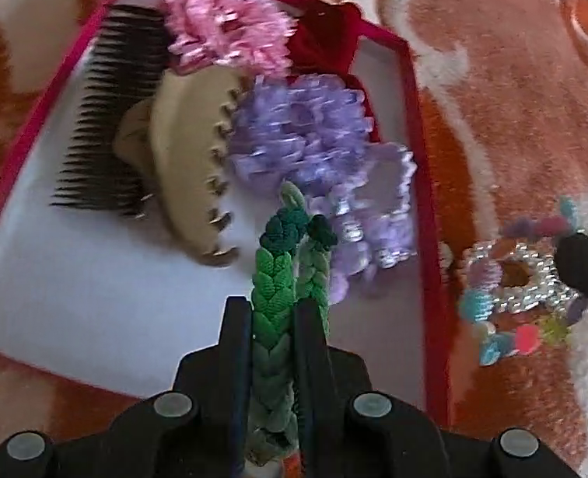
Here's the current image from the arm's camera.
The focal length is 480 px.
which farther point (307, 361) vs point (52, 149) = point (52, 149)
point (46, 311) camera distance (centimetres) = 17.7
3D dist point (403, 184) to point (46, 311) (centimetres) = 18.3
